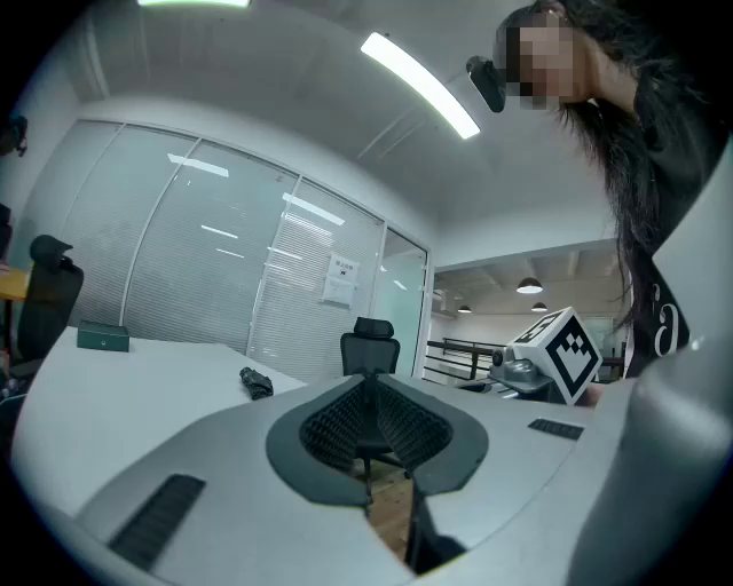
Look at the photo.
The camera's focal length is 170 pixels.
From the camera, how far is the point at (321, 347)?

roughly 148cm

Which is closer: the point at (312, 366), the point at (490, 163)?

the point at (312, 366)

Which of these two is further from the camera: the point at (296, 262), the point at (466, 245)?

the point at (466, 245)

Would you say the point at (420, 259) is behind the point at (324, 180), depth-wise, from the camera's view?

yes

